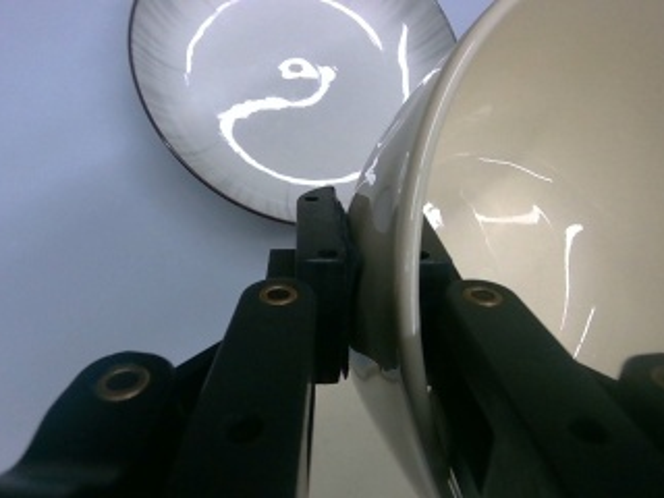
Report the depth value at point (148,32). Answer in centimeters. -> 22.0 centimeters.
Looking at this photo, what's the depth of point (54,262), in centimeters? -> 21.2 centimeters.
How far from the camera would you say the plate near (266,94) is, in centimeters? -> 25.4 centimeters.
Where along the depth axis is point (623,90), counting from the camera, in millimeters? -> 129 millimeters.
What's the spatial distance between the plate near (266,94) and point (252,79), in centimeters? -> 1.1 centimeters.
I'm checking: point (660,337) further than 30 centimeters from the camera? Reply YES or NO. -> NO.
